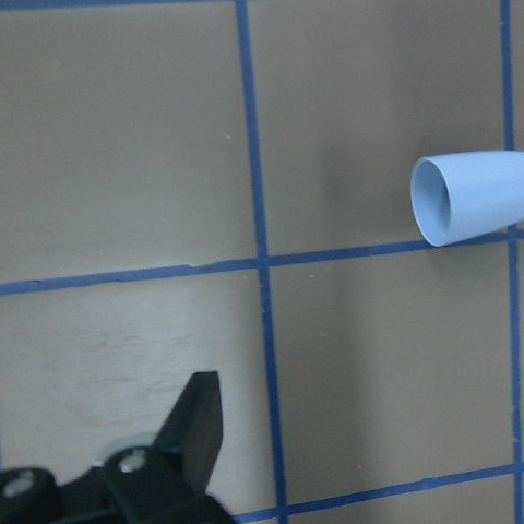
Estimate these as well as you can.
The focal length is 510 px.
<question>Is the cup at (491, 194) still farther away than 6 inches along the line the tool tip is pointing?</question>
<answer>yes</answer>
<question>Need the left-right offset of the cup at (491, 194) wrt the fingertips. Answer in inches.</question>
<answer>About 4.3 inches to the right.</answer>
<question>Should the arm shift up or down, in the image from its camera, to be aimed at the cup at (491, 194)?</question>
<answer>Up, in its own frame.</answer>
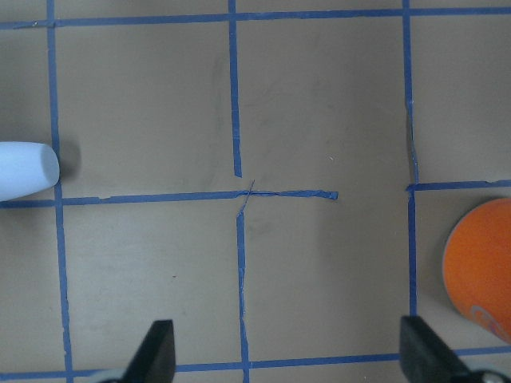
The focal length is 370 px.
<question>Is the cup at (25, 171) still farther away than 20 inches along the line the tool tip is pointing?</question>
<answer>no</answer>
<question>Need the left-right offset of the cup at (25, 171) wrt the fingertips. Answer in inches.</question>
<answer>About 11.4 inches to the left.</answer>
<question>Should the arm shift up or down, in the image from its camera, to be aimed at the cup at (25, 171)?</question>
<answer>Up, in its own frame.</answer>
